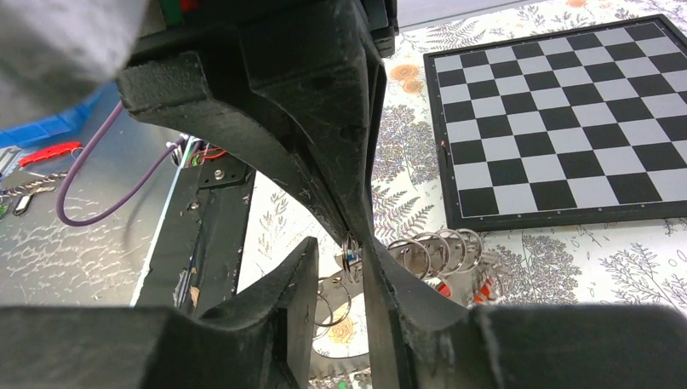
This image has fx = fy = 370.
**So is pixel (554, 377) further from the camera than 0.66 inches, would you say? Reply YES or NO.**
YES

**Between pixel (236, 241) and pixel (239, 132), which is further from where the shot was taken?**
pixel (236, 241)

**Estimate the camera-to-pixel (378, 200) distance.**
17.1 inches

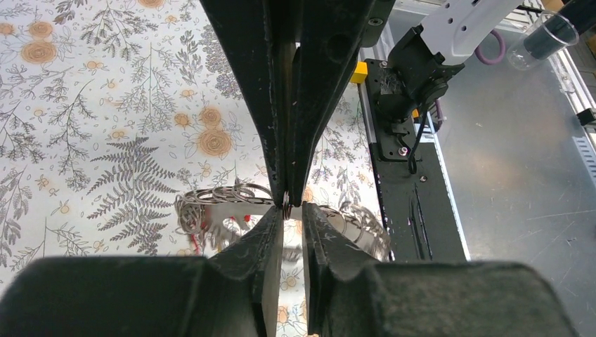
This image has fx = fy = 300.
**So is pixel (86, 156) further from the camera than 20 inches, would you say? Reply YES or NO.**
NO

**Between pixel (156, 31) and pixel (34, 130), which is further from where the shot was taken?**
pixel (156, 31)

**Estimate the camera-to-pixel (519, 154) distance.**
22.0 inches

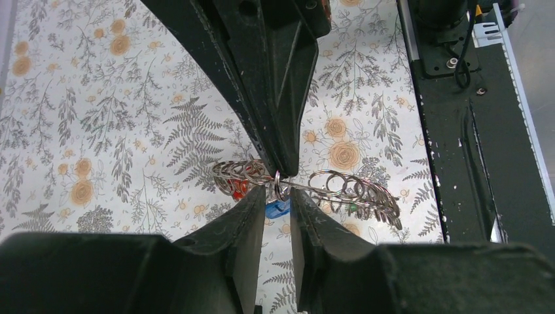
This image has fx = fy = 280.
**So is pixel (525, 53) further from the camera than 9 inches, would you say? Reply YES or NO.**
YES

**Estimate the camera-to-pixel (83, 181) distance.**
17.7 inches

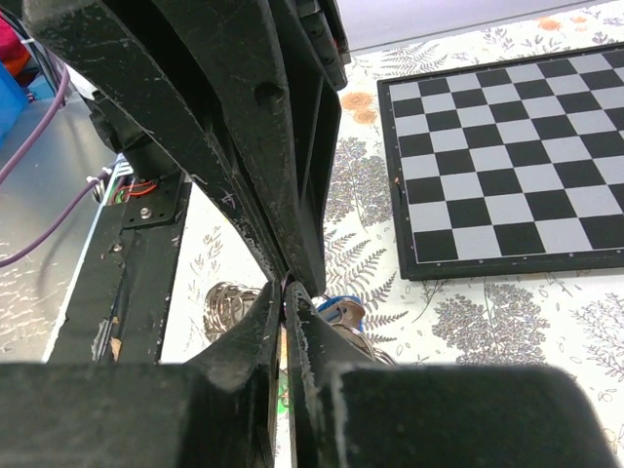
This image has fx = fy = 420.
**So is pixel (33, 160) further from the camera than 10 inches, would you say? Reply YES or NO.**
YES

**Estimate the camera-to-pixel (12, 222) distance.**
22.0 inches

